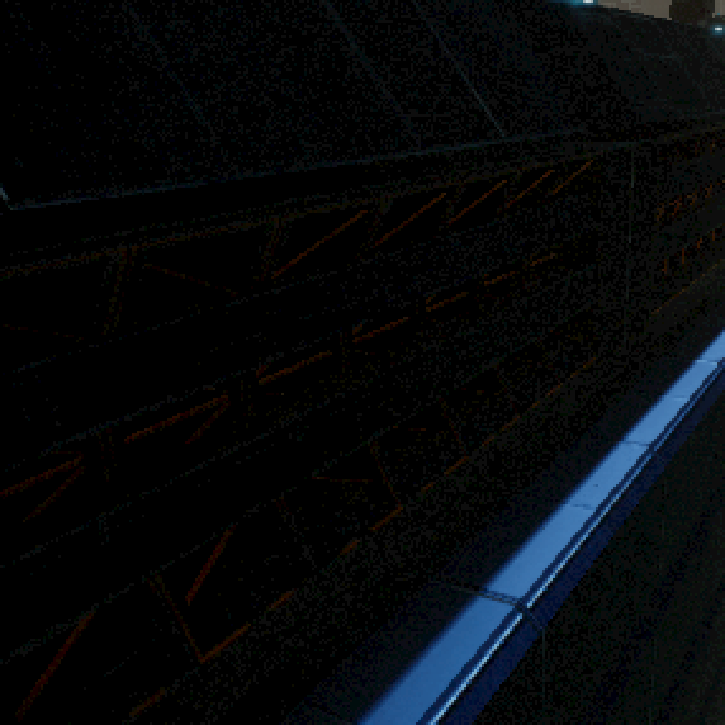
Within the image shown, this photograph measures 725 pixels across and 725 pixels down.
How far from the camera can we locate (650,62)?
5.71 meters

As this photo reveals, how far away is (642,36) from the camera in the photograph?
19.4ft

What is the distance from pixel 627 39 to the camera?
5.60 m

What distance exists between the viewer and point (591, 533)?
3.15m

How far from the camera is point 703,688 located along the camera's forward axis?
18.5 ft
